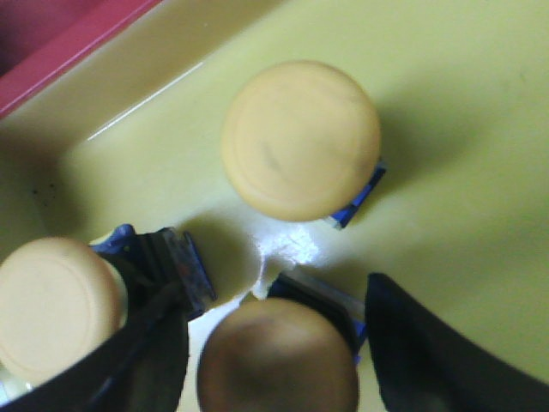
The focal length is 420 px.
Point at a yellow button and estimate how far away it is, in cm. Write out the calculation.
Location: (300, 139)
Edge pixels: (256, 208), (345, 74)
Size in the image = sqrt((345 - 256)^2 + (208 - 74)^2) = 161 px
Real size: about 3.8 cm
Depth = focal length * real size / size in the image = 420 * 3.8 / 161 = 9.9 cm
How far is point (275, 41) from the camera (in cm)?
18.0
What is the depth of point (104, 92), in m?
0.181
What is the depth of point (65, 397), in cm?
6.5
